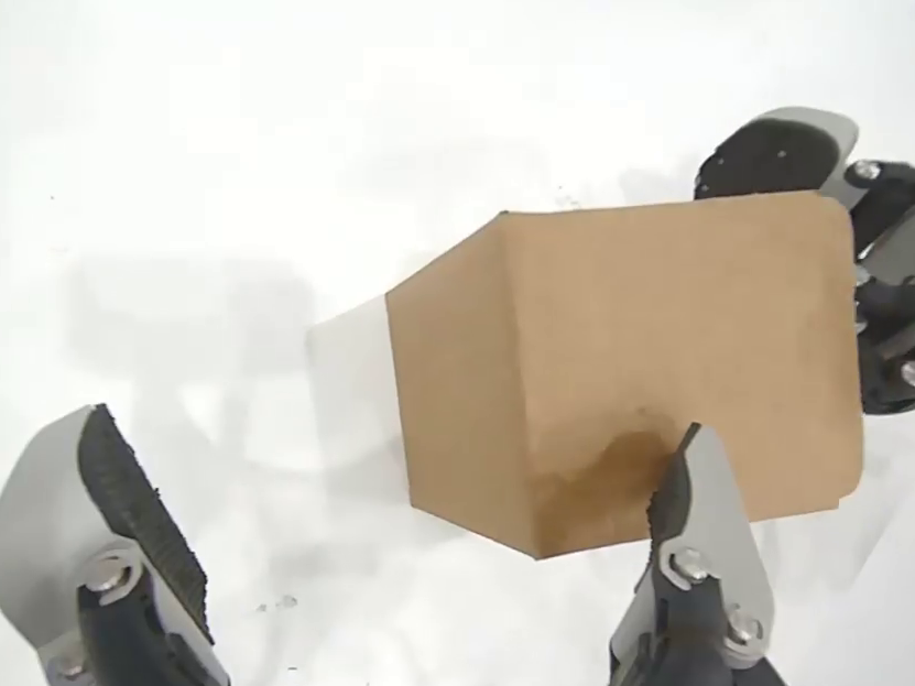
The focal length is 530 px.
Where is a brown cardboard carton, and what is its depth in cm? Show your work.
Location: (556, 352)
Opposite edges: (614, 209), (638, 538)
Span in pixels = √((638 - 614)² + (538 - 209)²) = 330 px
Actual span ≈ 7.7 cm
Distance from the camera = focal length · actual span / span in pixels = 530 · 7.7 / 330 = 12.4 cm
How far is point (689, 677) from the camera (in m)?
0.069
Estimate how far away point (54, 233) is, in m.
0.150
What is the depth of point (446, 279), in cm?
14.6
